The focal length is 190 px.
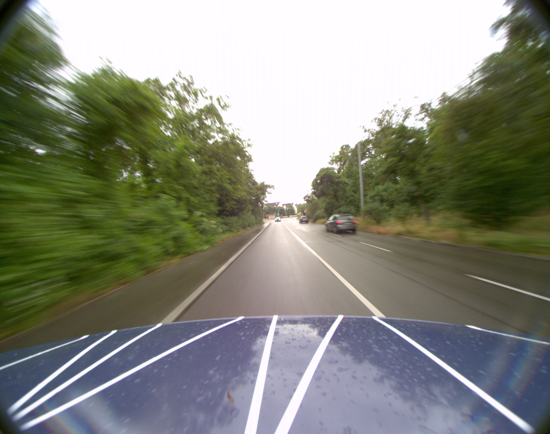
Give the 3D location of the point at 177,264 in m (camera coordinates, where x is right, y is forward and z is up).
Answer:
(-3.38, 6.62, -1.57)

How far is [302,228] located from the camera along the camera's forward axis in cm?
2391

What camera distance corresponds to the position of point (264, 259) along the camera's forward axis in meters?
7.64

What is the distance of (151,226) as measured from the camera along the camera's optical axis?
22.0 feet

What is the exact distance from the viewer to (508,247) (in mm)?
6372

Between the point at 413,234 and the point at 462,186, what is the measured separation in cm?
403

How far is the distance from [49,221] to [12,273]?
95 cm

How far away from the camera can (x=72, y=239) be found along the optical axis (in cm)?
361

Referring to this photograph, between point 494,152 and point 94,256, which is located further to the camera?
point 494,152

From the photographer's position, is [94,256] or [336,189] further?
[336,189]

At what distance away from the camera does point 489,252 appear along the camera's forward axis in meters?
6.86

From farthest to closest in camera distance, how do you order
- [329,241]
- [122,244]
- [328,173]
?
[328,173] > [329,241] > [122,244]

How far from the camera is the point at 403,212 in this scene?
555 inches

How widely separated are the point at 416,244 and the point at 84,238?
1360cm

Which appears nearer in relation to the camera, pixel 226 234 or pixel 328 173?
pixel 226 234

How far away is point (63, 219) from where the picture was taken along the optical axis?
12.7ft

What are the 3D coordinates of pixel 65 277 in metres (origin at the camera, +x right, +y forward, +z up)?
(-3.70, 3.39, -1.02)

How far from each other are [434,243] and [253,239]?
33.0 ft

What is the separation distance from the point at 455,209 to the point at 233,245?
10933 millimetres

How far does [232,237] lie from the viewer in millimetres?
15111

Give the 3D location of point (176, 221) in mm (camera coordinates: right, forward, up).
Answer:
(-4334, 8361, -116)

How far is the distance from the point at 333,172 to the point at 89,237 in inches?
1055

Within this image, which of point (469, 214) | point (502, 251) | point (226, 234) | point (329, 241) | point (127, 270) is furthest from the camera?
point (226, 234)
